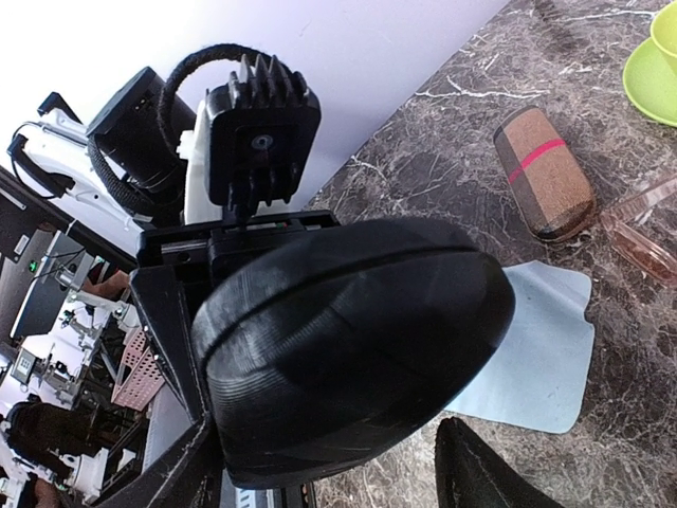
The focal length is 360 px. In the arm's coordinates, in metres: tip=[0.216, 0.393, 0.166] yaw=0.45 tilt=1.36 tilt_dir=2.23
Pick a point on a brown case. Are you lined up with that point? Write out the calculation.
Brown case: at (551, 187)
Where the gripper would land if lowered straight down: (514, 481)
Offset right in the picture ≈ 0.105 m
Offset up in the picture ≈ 0.168 m
Picture right, in the arm's axes = (cos(yaw), sin(yaw)) = (cos(0.45), sin(0.45)) = (0.900, 0.435)
Picture up, in the arm's axes = (-sin(yaw), cos(yaw)) = (-0.435, 0.900)
Move = offset right × picture right + offset up × picture up = 0.105 × (0.900, 0.435) + 0.168 × (-0.435, 0.900) = (0.021, 0.197) m
New position = tip + move = (0.216, 0.393) + (0.021, 0.197) = (0.237, 0.590) m
Length of the move = √(0.021² + 0.197²) = 0.198 m
Lined up (within 0.02 m)? 0.198 ≥ 0.02, so no
